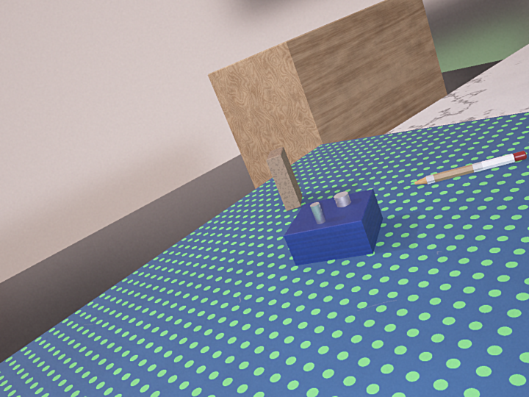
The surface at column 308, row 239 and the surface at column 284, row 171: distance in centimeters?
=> 14
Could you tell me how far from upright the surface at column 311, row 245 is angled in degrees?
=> 0
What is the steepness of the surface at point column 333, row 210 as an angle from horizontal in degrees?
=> 1
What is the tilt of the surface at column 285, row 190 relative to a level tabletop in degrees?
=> 90
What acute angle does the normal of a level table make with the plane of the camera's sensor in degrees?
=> 17
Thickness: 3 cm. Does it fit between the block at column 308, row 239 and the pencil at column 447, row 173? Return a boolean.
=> true
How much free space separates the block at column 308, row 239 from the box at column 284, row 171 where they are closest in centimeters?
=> 7
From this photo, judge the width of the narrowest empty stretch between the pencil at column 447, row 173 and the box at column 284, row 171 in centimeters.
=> 12
